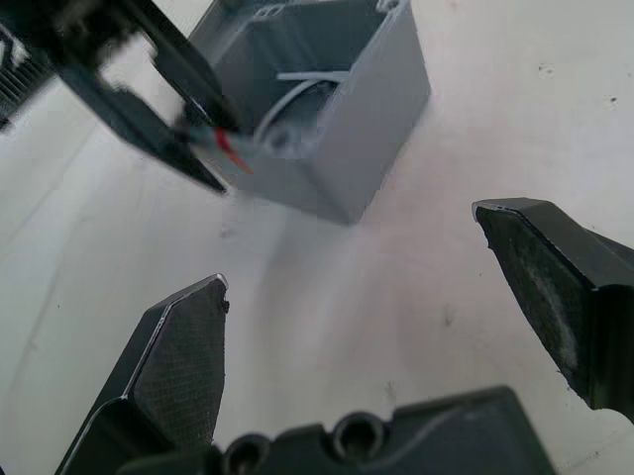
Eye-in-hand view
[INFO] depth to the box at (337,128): 12.4 centimetres
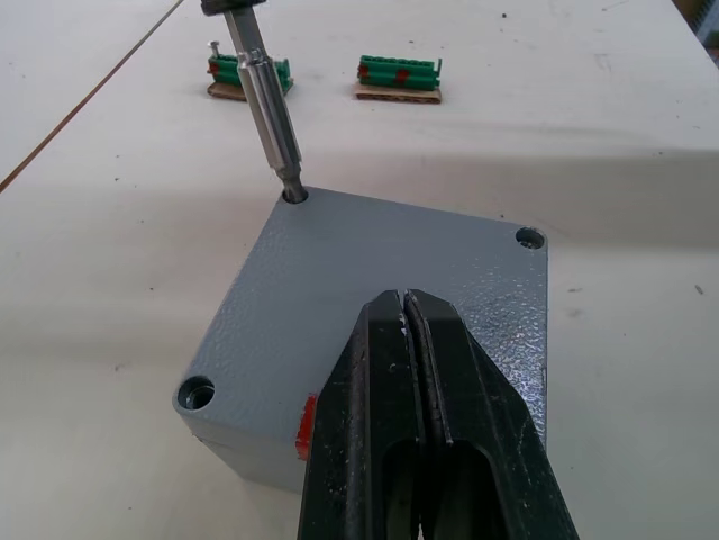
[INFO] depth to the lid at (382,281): 11.3 centimetres
